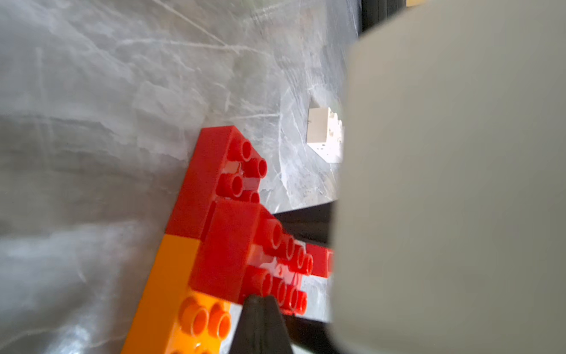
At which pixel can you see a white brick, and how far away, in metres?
(321,134), 0.256 metres

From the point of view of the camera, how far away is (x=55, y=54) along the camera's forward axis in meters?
0.075

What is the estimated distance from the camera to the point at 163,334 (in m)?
0.097

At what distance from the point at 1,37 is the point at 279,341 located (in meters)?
0.101

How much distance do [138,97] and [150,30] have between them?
0.086 ft

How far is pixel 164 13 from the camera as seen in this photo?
0.110 m

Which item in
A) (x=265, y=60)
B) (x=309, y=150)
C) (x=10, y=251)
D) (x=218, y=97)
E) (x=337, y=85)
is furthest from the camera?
(x=337, y=85)

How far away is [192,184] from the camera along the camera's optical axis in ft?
0.391

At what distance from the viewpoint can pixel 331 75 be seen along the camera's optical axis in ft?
1.096

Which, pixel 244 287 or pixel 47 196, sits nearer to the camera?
pixel 47 196

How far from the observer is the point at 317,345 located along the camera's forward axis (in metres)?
0.102

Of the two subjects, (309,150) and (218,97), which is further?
(309,150)

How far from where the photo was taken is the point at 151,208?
0.109 meters

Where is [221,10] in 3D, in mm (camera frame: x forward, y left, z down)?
(144, 33, -83)

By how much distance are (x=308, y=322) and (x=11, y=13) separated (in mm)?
125

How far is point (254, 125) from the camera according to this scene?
178mm

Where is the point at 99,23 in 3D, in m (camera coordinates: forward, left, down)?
(0.086, 0.061, -0.048)
